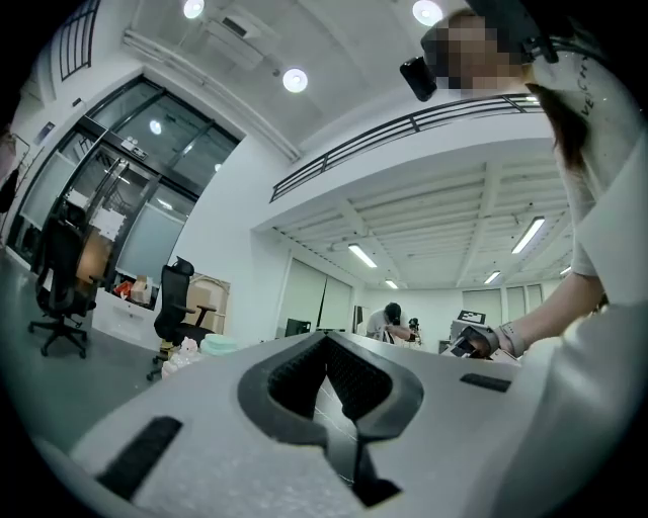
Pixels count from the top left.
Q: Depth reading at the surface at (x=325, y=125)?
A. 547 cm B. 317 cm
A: B
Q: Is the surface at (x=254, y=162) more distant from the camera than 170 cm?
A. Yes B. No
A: A
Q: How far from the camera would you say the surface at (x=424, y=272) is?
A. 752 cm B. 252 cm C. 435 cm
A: C
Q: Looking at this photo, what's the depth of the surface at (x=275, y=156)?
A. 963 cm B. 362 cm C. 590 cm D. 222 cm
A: B
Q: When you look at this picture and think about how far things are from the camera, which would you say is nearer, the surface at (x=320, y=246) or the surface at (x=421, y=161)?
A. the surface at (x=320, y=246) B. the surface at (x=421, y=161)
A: B
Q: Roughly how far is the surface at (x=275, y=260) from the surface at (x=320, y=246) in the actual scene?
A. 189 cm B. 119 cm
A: B
